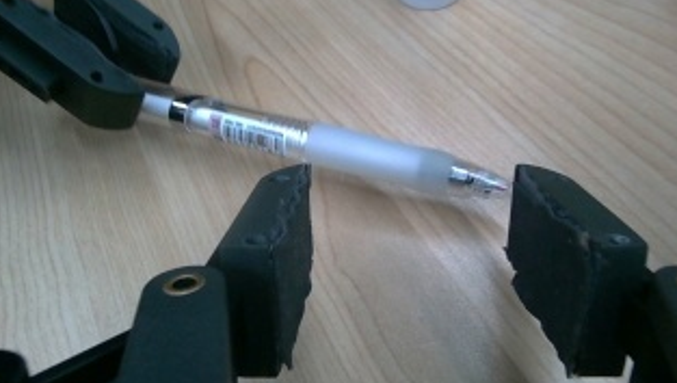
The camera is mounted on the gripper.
> what's the gap in depth from the surface at (288,278) to the surface at (290,81)
Report lengths in cm.
8.7 centimetres
> Work out how far the surface at (295,189) is from the camera's viewpoint. Report lengths in cm.
8.7 centimetres
> how far away is the surface at (150,74) from the camera in this shot
Report lengths in cm.
14.7 centimetres
> Looking at this photo, what's the depth of the surface at (141,48), in cm?
14.0 centimetres
